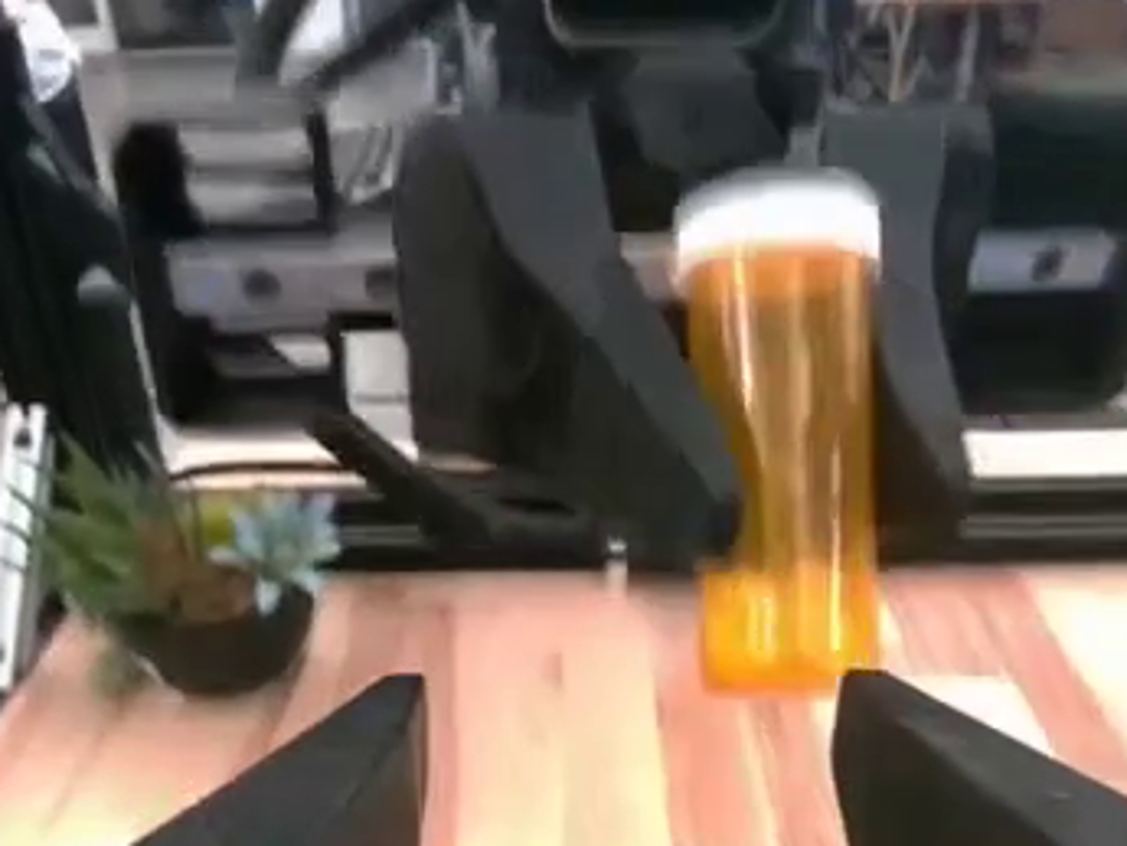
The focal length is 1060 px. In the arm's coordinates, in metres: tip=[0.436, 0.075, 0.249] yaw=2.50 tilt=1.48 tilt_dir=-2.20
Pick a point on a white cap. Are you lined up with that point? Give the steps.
White cap: at (766, 207)
Where the gripper would land, going straight down: below the picture
Gap right in the picture ≈ 0.019 m
Gap up in the picture ≈ 0.046 m
Picture right, in the arm's axes = (cos(yaw), sin(yaw)) = (cos(2.50), sin(2.50)) = (-0.801, 0.598)
Picture up, in the arm's axes = (-sin(yaw), cos(yaw)) = (-0.598, -0.801)
Move = gap right × picture right + gap up × picture up = 0.019 × (-0.801, 0.598) + 0.046 × (-0.598, -0.801) = (-0.043, -0.025) m
Goal = tip + move = (0.436, 0.075) + (-0.043, -0.025) = (0.393, 0.050) m
Distance to move = √((-0.043)² + (-0.025)²) = 0.050 m
Lined up (within 0.02 m)? 0.050 ≥ 0.02, so no
